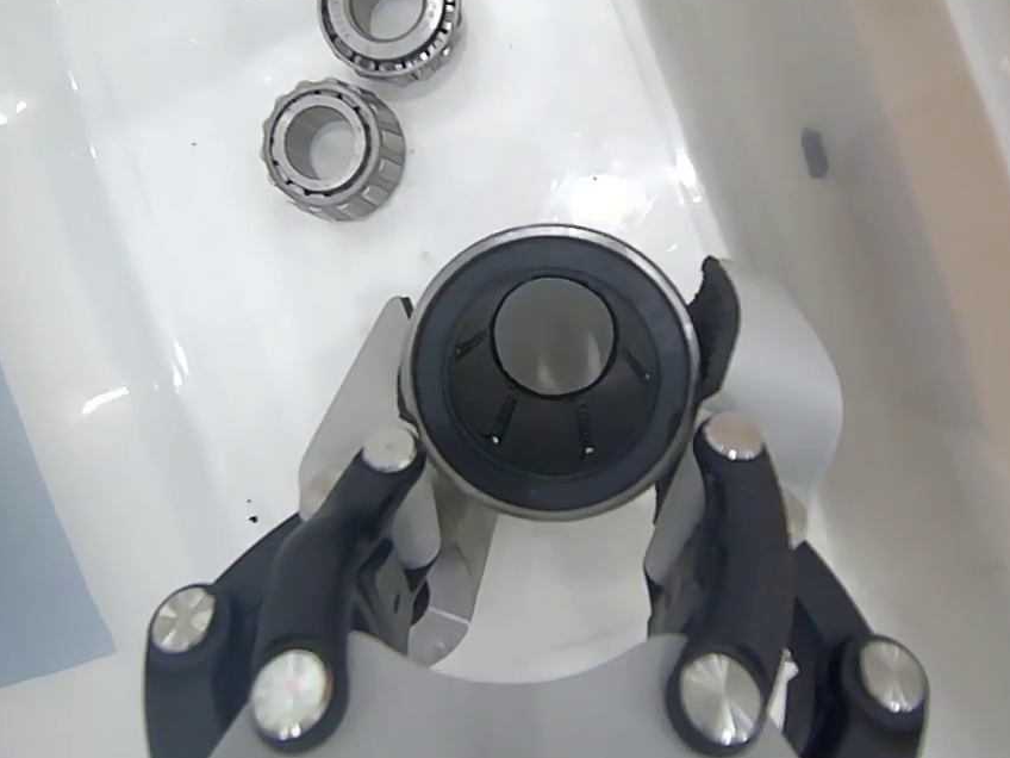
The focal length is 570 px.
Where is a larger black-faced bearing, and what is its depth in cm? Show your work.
Position in the image: (553, 352)
Opposite edges: (402, 358), (695, 386)
Size in the image = √((695 - 402)² + (386 - 358)²) = 294 px
Actual size ≈ 5.0 cm
Distance = focal length × actual size / size in the image = 570 × 5.0 / 294 = 9.7 cm
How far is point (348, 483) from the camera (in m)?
0.084
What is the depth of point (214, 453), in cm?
17.4
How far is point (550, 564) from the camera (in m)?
0.169
